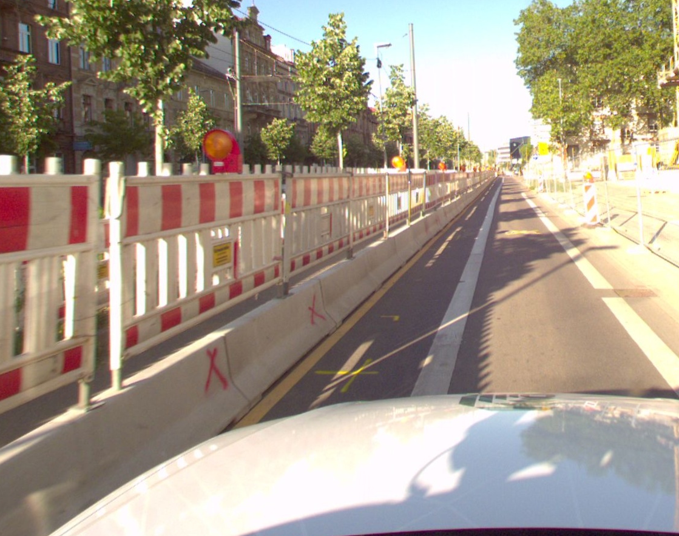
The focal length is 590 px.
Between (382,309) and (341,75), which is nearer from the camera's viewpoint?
(382,309)

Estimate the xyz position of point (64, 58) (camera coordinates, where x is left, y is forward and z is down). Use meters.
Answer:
(17.96, 44.70, -14.34)

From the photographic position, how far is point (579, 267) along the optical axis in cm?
892

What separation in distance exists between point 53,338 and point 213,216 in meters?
1.39

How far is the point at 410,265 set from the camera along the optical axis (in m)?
10.0

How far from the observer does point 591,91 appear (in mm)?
60058

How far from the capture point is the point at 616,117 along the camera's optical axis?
6043 cm

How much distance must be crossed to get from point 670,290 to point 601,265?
2192 millimetres

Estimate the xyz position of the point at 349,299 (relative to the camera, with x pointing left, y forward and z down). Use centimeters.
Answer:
(-18, 693, 34)

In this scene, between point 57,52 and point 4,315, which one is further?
point 57,52

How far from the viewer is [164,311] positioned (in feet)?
12.1

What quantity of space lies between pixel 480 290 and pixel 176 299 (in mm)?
4668

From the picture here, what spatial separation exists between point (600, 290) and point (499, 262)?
276 cm

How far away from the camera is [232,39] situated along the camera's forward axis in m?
9.16

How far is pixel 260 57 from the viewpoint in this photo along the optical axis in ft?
241

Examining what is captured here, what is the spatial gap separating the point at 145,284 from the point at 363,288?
426 cm

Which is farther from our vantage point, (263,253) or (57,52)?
(57,52)

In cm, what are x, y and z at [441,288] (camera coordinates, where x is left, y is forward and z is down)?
(-137, 787, 28)

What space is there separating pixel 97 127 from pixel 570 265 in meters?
45.3

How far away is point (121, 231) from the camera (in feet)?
10.8

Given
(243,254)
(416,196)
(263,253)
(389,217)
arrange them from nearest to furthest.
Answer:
(243,254), (263,253), (389,217), (416,196)

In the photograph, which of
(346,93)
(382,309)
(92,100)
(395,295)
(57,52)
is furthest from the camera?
(92,100)

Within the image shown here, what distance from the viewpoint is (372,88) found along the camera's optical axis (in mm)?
18855
